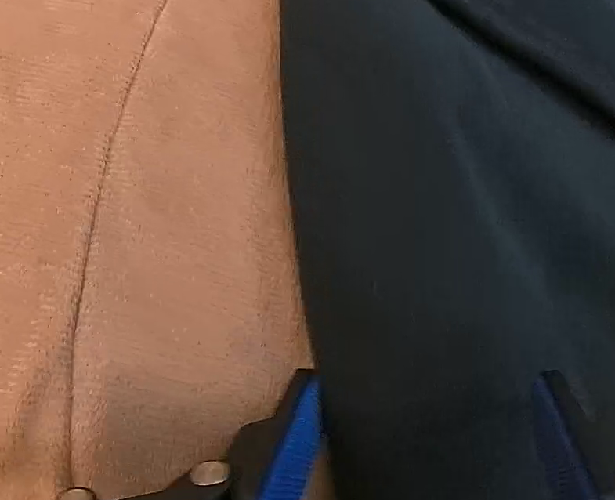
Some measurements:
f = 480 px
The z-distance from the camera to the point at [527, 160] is 156 mm.
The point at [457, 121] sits 144 mm from the camera.
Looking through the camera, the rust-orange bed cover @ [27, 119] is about 113 mm away.
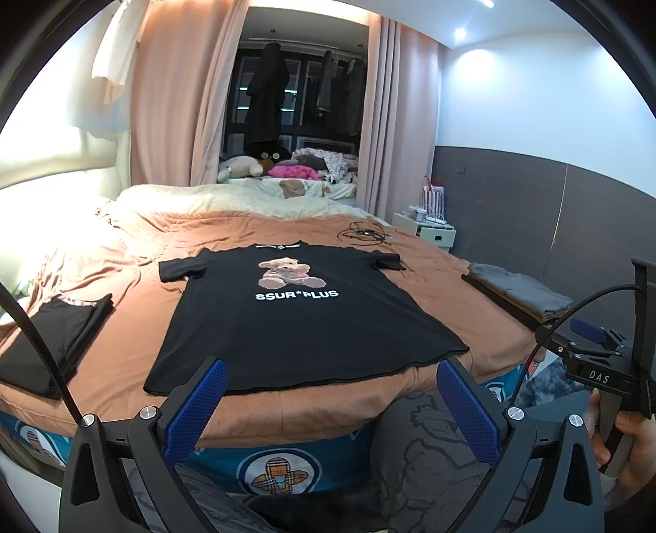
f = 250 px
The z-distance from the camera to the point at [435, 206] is 1916 mm.
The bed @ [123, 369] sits 298 mm from the camera.
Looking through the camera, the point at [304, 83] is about 2037 mm away.
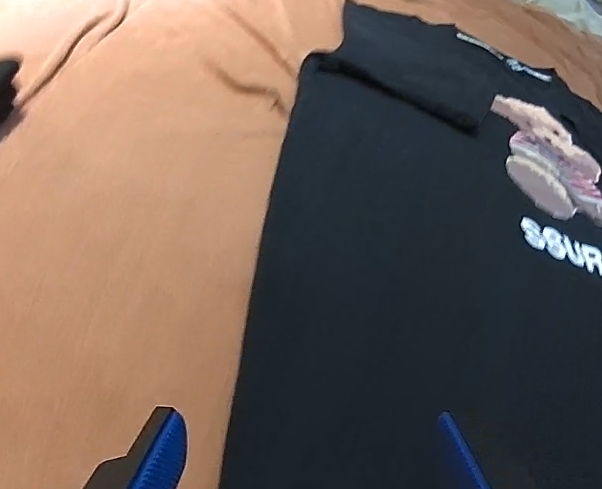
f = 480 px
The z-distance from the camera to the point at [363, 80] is 403 mm.
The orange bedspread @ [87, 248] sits 216 mm from the camera.
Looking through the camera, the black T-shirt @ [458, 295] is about 258 mm away.
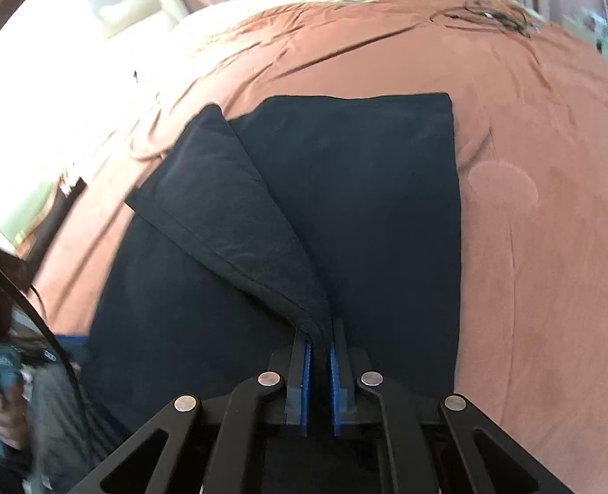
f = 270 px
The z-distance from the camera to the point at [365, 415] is 69 mm.
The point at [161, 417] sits 62 mm from the camera.
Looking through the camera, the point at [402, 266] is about 170 mm away.
